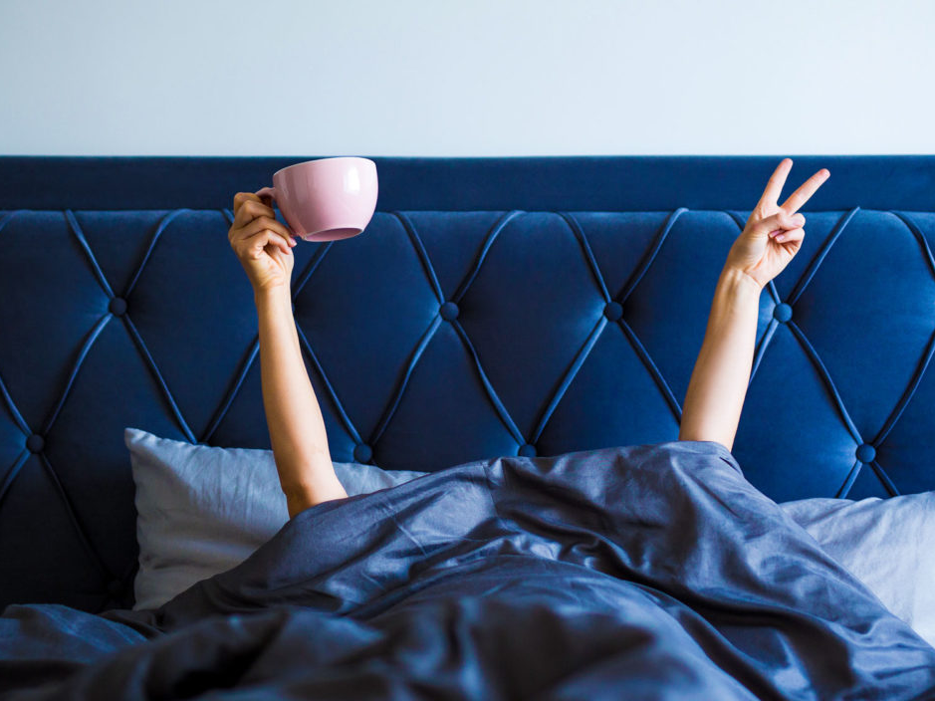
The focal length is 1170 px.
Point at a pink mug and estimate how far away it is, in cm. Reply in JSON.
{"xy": [326, 197], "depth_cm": 135.6}
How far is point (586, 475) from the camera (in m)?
1.435
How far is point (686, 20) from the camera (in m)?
1.845
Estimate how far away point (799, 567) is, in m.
1.323
